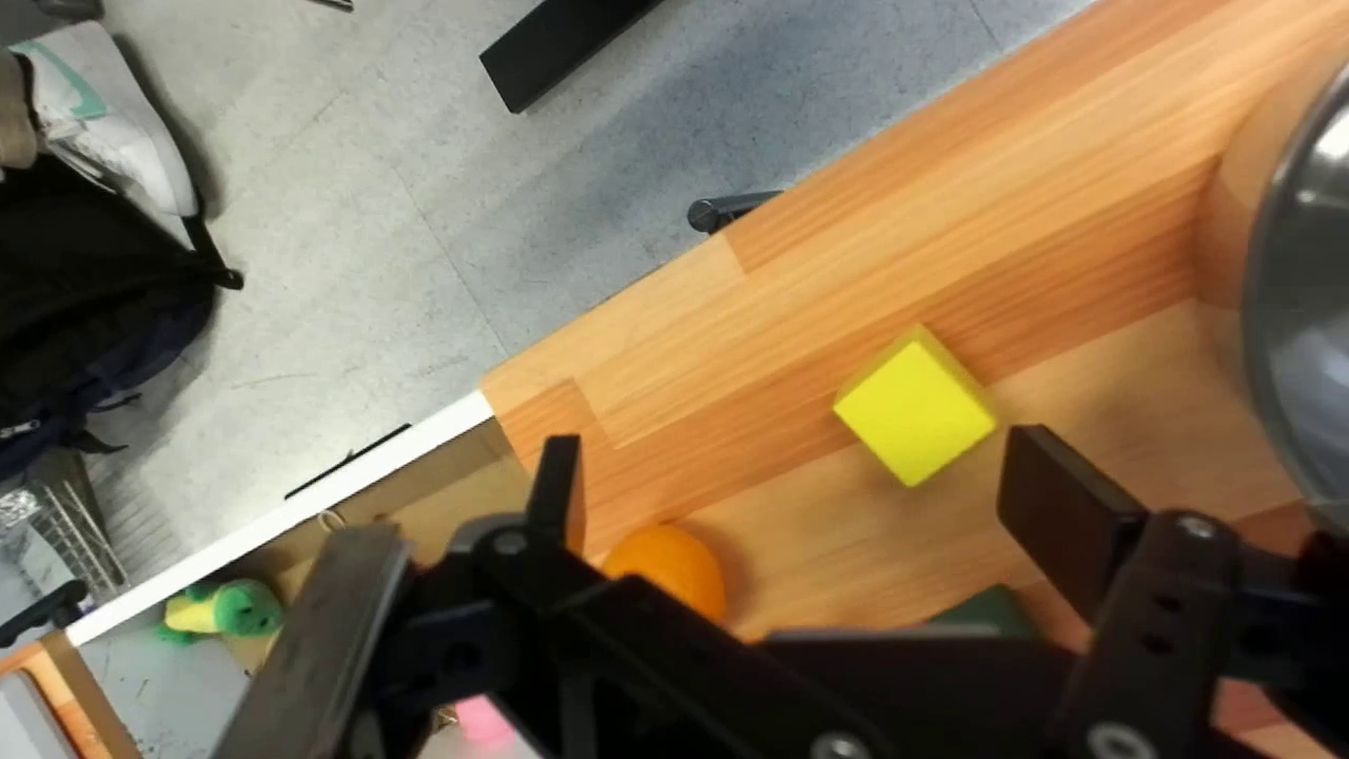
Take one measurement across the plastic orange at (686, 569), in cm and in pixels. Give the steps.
True size ~ 3.6 cm
Endpoints: (620, 541), (725, 586)
Size in the image = sqrt((725 - 620)**2 + (586 - 541)**2) = 114 px
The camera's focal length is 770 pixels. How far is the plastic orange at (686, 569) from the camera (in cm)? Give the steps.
Depth = focal length * true size / size in the image = 770 * 3.6 / 114 = 24.3 cm
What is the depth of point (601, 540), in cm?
26.8
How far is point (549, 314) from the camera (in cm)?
88.6
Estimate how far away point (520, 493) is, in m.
0.384
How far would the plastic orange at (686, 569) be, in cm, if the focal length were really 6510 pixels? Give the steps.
Depth = focal length * true size / size in the image = 6510 * 3.6 / 114 = 205.6 cm
